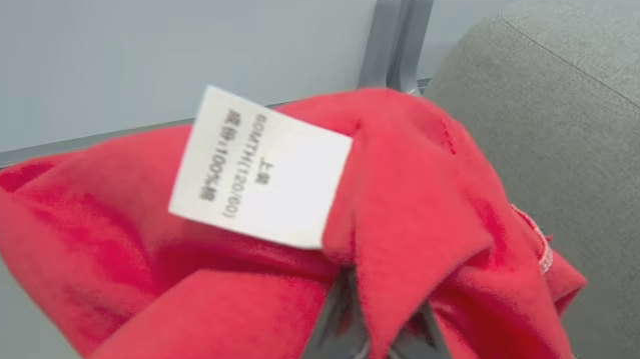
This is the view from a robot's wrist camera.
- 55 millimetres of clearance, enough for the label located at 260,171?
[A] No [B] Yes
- [B]
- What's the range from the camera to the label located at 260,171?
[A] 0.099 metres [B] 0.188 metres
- [A]
